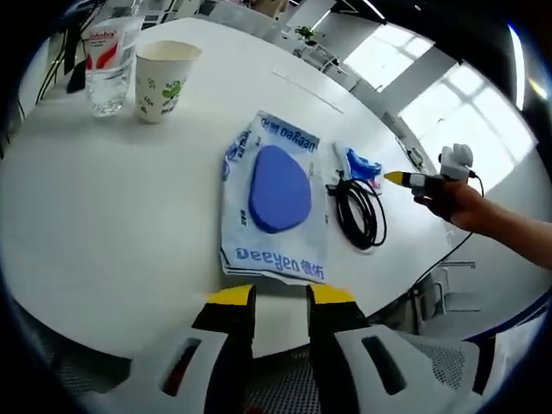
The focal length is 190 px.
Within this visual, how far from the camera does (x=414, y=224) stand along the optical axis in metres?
0.444

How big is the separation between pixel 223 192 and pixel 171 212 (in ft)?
0.161

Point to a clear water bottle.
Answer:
(106,64)

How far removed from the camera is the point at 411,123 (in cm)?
203.8

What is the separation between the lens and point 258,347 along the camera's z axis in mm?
114

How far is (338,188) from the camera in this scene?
0.833 ft

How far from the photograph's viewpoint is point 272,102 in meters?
0.306

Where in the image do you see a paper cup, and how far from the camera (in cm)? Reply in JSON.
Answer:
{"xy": [163, 77], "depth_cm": 10.8}

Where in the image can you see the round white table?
(101, 224)

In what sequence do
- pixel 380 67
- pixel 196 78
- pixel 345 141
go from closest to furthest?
pixel 196 78 → pixel 345 141 → pixel 380 67

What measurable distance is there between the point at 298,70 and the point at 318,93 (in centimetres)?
19.3

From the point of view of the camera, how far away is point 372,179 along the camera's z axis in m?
0.354

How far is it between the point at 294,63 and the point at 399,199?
71.3 cm

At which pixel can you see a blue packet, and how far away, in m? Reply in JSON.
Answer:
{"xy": [359, 163], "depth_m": 0.315}

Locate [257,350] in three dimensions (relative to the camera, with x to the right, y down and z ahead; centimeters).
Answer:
(-1.6, 11.2, 11.2)

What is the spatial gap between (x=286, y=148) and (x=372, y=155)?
381 millimetres

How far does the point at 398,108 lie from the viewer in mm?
2188

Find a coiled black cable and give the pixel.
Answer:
(359,215)

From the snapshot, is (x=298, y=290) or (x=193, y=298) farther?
(x=298, y=290)

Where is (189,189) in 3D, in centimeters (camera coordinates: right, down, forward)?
(-7.6, -1.5, 14.8)

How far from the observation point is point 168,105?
0.144m

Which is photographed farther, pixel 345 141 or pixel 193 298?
pixel 345 141
